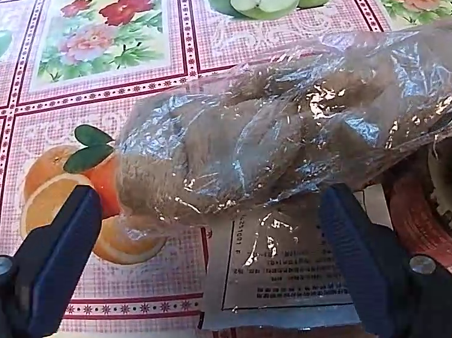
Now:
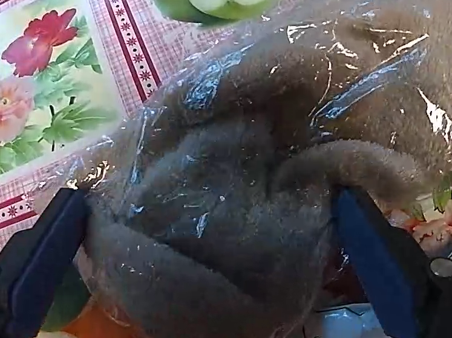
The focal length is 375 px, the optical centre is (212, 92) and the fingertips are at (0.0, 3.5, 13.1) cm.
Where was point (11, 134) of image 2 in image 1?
[93, 56]
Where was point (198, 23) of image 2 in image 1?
[231, 16]
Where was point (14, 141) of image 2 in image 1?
[93, 60]
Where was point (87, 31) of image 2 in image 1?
[160, 7]
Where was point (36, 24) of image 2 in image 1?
out of view
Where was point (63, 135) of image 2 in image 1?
[127, 62]
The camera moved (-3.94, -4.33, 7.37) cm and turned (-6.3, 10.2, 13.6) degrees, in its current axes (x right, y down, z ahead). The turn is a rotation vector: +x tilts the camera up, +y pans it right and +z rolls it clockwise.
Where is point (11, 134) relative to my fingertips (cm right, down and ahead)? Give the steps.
Match in image 1: (93, 56)
Lens distortion: too large to triangulate
Depth ≈ 14.4 cm
Right of the camera ≈ -8.6 cm
Down from the camera ≈ 1.8 cm
Offset = (right, down, depth) − fingertips = (-8.6, 1.8, 14.4) − (0.0, 3.5, 13.1) = (-8.6, -1.7, 1.3) cm
Between the fingers? no
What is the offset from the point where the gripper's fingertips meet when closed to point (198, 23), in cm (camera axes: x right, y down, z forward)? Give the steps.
Match in image 1: (231, 16)
Lens distortion: small
Corrected for the turn = (231, 16) rotated by (6.3, -10.2, -13.6) degrees = (140, -23)
Parallax in x = 140 − 198 = -58 px
Pixels from centre = 140 − 212 = -72 px
Depth = (focal length × move right − pixels from centre × move ahead) / parallax = (375 × (-3.94) − (-72) × 7.37) / (-58) = (-1477.5 − (-530.64)) / (-58) = -946.86 / (-58) = 16.3 cm
Right of the camera = (x − centre x) × depth / focal length = (198 − 212) × 16.3 / 375 = -0.6 cm
Down from the camera = (y − centre y) × depth / focal length = (23 − 92) × 16.3 / 375 = -3.0 cm
Offset = (right, down, depth) − fingertips = (-0.6, -3.0, 16.3) − (0.0, 3.5, 13.1) = (-0.6, -6.5, 3.2) cm
Between the fingers? no
